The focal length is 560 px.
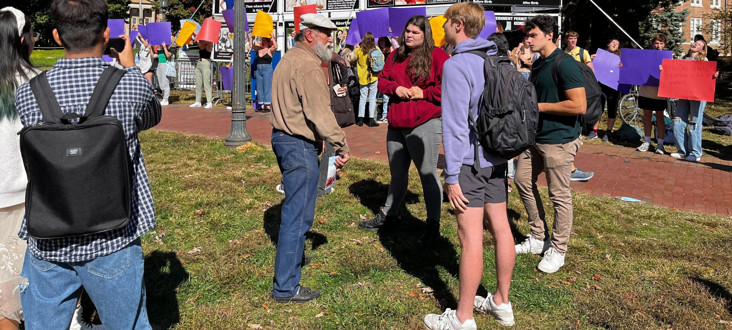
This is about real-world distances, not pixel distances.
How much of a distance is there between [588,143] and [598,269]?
21.8ft

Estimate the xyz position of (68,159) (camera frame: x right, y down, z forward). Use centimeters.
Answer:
(-102, -2, 192)

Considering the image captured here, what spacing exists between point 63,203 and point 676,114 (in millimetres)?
9489

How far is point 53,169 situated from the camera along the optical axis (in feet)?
6.31

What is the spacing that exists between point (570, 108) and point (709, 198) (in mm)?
3893

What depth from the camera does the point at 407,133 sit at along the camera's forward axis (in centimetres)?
468

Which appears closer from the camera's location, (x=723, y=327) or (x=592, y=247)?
(x=723, y=327)

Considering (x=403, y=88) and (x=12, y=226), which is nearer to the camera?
(x=12, y=226)

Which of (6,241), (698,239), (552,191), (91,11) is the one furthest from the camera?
(698,239)

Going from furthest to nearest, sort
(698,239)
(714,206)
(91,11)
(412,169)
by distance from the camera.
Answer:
1. (412,169)
2. (714,206)
3. (698,239)
4. (91,11)

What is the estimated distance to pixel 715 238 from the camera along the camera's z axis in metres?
5.21

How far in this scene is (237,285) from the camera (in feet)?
13.1

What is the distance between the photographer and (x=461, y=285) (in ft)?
10.6

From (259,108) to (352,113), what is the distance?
9.59 m

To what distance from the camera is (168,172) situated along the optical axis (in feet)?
23.7

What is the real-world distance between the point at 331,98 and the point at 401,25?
24.7ft

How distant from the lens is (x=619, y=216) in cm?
579

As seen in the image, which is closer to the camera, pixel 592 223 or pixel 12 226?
pixel 12 226

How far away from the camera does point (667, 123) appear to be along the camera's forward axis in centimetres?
1053

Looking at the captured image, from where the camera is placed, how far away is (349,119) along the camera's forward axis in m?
5.05

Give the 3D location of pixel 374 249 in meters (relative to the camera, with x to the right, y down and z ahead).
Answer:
(0.07, 0.71, 4.67)

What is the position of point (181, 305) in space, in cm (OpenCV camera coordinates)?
(-121, 92, 368)

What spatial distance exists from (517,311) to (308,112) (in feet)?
6.22
